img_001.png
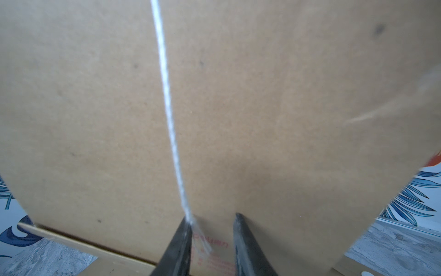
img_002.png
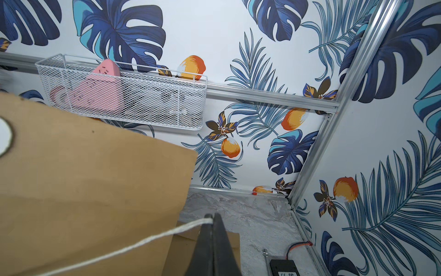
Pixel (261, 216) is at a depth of 23.1 in.
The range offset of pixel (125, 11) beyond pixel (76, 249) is 12.3 in.
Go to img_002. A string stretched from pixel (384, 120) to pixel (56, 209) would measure 22.1 in.
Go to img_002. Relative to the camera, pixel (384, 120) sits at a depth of 14.0 in.
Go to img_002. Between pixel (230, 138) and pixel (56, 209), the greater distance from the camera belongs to pixel (230, 138).
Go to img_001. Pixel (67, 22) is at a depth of 2.4 in.
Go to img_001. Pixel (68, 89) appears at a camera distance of 3.0 in.
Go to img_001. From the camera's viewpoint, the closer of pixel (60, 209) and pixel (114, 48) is pixel (114, 48).
